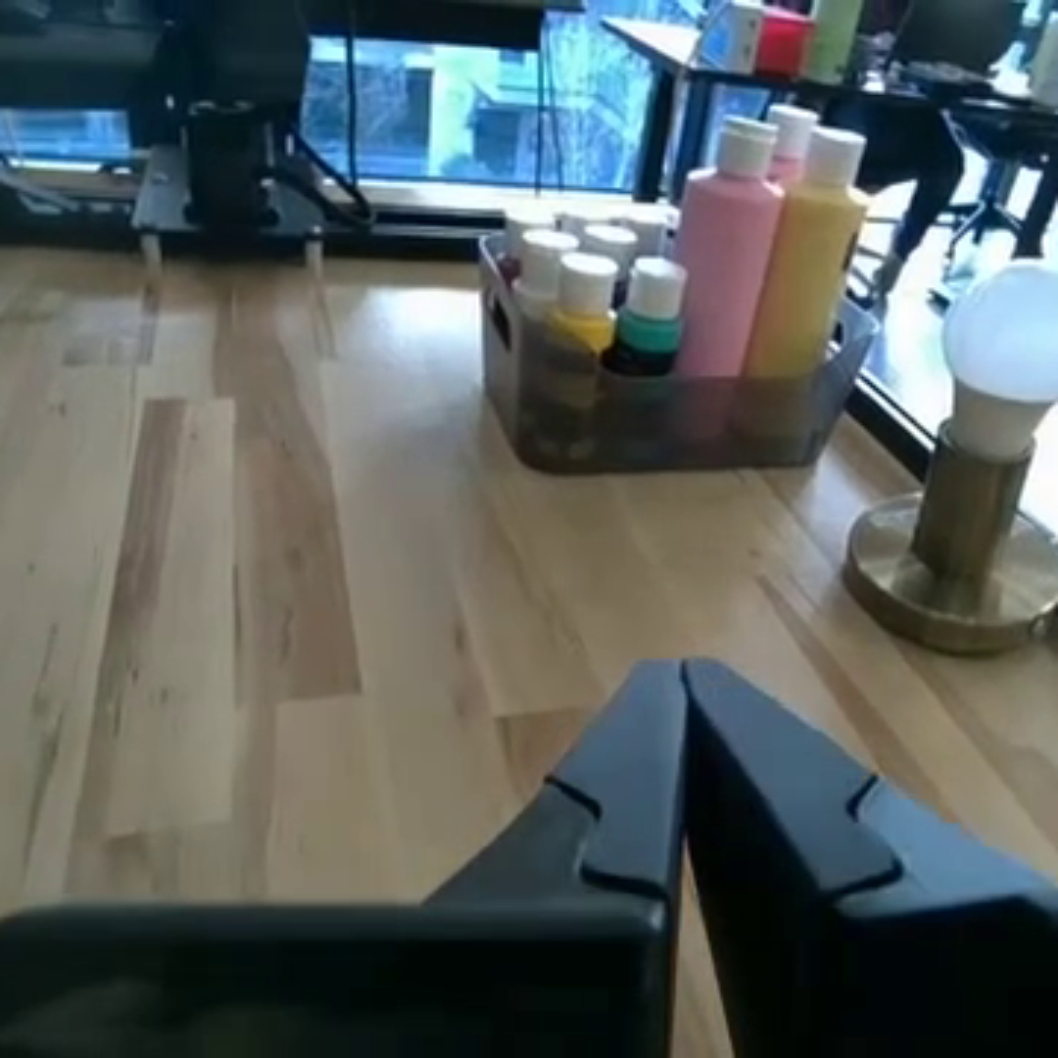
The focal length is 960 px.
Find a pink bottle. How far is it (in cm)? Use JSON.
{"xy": [733, 201], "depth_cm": 45.9}
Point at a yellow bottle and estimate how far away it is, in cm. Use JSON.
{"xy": [824, 216], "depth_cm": 47.0}
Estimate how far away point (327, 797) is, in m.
0.30
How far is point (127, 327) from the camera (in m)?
0.55
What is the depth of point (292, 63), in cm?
62.6
